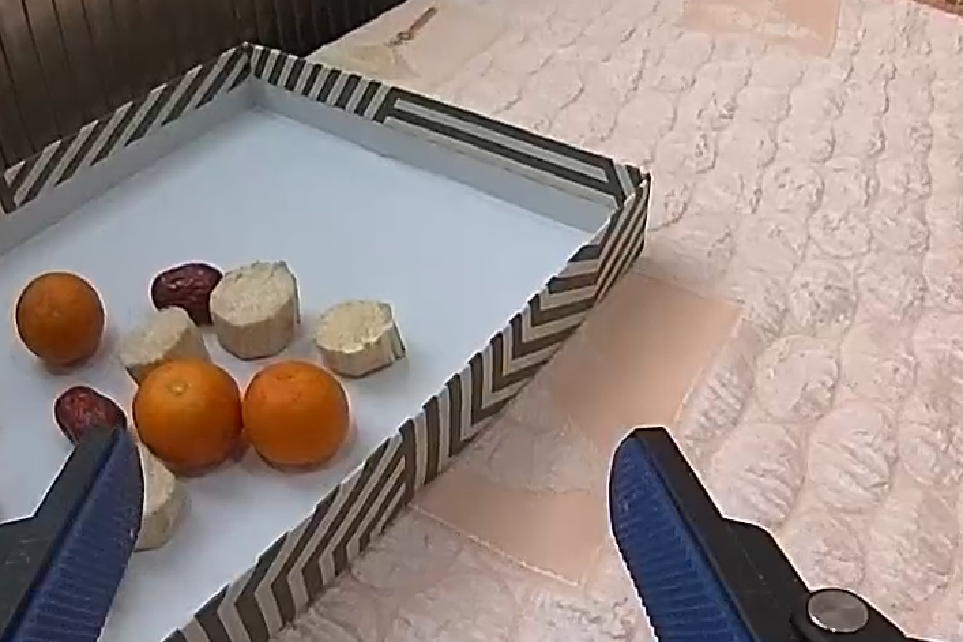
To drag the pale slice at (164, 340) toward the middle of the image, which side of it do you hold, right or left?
Right.
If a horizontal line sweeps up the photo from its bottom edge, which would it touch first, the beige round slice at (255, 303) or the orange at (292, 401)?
The orange.
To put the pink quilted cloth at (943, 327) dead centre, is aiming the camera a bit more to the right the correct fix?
Yes.
